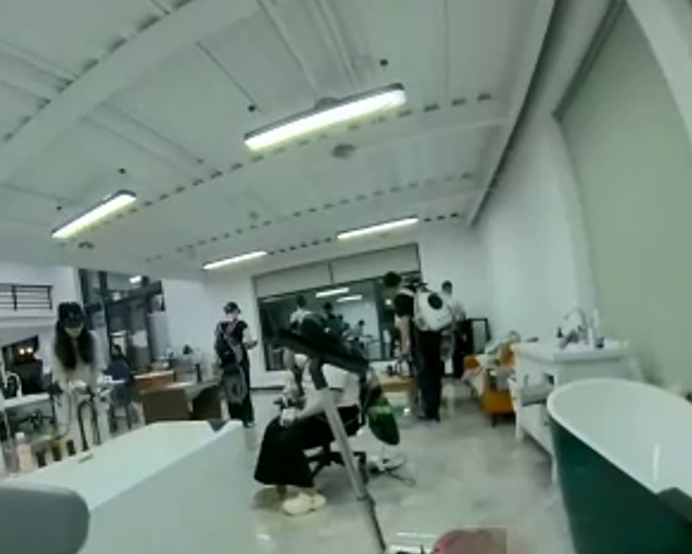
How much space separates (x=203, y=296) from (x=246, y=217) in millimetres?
1326

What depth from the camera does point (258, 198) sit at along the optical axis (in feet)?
15.322

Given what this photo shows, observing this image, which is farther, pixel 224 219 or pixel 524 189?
pixel 224 219

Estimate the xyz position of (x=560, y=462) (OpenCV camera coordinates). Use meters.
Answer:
(0.931, 0.687, 1.342)

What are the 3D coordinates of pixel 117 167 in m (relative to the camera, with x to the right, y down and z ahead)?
(-2.056, -1.164, 3.020)

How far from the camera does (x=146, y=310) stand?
4752 millimetres

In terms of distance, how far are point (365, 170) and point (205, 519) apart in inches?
163.33

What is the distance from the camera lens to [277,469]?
1.928m

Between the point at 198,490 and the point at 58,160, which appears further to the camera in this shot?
the point at 58,160

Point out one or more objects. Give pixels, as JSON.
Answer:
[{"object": "wand", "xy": [369, 493]}]

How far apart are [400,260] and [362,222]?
791 millimetres

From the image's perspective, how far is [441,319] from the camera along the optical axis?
12.892 feet

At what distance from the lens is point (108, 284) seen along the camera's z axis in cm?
483.1

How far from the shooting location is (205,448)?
1.509 m

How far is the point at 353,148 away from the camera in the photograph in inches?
125.48

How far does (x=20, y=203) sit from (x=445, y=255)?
5578 mm

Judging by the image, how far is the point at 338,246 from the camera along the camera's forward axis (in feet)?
18.646

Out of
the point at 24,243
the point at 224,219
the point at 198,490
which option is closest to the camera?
the point at 198,490
